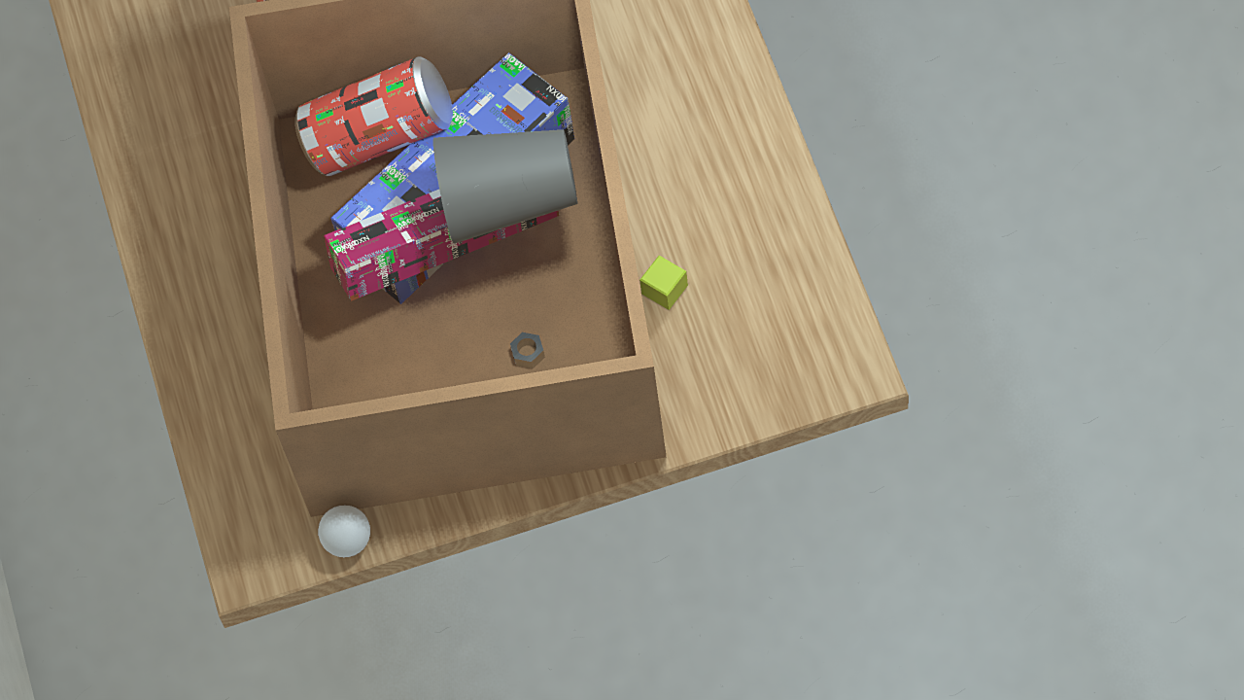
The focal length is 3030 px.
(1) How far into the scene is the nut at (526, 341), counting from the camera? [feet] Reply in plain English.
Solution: The depth is 8.4 feet.
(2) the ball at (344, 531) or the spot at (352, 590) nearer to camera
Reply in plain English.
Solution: It's the ball at (344, 531).
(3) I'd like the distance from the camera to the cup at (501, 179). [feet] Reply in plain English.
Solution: 8.0 feet from the camera.
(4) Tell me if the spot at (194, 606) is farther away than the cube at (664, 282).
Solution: yes
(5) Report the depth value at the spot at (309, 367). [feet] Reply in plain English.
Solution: I'd say 8.5 feet.
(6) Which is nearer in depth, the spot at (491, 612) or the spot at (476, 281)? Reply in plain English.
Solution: That's the spot at (476, 281).
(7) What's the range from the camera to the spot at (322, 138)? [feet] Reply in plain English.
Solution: 8.4 feet from the camera.
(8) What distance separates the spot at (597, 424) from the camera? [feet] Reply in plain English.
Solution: About 8.0 feet from the camera.
